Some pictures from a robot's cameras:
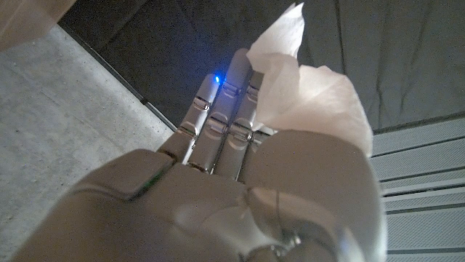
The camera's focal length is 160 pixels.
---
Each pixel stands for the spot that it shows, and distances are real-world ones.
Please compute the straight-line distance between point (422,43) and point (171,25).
Close to 73.0cm.
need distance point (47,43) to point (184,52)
Close to 44.3cm.
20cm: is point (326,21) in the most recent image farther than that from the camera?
Yes
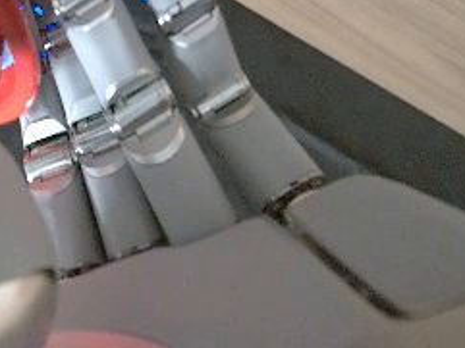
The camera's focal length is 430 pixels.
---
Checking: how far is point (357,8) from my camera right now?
The camera is 36.7cm from point (357,8).
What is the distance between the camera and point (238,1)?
It's roughly 44.5cm from the lens.
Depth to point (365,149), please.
It's 45.3cm away.
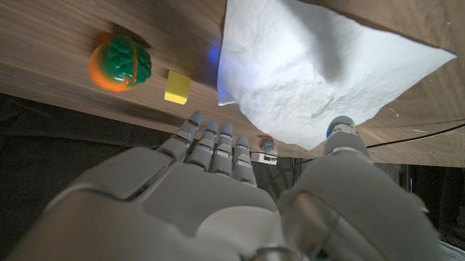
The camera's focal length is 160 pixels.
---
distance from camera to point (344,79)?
Depth: 13.8cm.
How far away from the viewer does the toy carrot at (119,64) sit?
13.7cm or so.
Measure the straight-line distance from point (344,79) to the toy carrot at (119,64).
roughly 18.5cm
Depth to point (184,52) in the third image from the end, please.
I'd estimate 56.4cm.
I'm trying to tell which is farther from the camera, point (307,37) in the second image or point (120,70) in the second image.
Point (307,37) in the second image, I'd say.
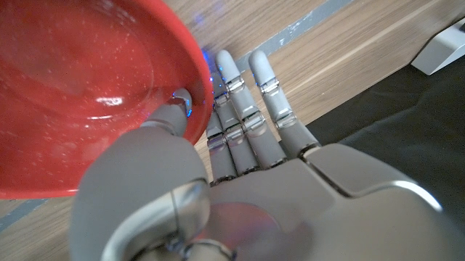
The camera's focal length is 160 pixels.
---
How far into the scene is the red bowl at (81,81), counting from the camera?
Around 12.7cm.
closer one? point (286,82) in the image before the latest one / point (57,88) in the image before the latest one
Closer: point (286,82) in the image before the latest one
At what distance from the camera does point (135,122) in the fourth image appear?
Looks like 14.9cm.
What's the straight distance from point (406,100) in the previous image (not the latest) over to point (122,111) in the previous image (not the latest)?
It comes to 54.2cm.
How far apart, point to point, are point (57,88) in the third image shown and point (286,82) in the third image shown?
That's roughly 44.3cm.
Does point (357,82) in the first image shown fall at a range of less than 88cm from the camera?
Yes
